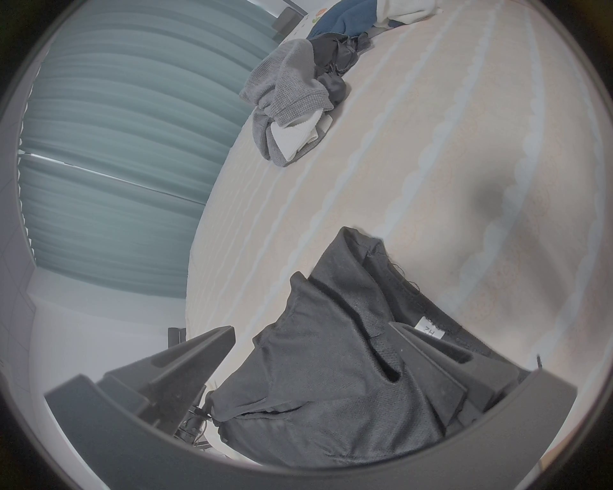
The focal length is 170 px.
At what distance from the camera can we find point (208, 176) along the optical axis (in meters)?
1.248

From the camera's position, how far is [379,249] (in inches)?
5.17

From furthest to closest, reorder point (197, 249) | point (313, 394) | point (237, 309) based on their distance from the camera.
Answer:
point (197, 249) → point (237, 309) → point (313, 394)

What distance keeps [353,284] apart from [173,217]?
1799mm

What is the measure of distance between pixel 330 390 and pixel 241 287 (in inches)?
10.04

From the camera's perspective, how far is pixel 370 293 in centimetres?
11.8

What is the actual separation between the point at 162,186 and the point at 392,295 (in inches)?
67.74

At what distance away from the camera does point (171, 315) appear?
1.831 metres

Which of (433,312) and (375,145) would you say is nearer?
(433,312)

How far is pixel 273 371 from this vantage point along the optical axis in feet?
0.567

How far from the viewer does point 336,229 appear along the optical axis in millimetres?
173

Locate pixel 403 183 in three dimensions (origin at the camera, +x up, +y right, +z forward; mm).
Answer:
(53, 85, 127)

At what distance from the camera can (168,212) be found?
126.8 cm

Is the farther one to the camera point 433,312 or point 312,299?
point 312,299

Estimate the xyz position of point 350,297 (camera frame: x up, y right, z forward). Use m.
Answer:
(-0.043, 0.036, 0.129)

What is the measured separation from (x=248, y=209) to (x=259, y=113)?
21.1 centimetres

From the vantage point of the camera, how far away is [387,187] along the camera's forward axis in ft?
0.455

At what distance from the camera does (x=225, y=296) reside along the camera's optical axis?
37.7 centimetres

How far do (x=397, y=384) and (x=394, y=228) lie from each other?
120mm

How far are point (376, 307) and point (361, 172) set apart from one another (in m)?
0.133

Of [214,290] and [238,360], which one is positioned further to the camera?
[214,290]

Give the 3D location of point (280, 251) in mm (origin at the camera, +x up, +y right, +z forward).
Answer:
(-9, -38, 240)

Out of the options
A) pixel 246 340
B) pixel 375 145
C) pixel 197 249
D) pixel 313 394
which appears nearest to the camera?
pixel 313 394
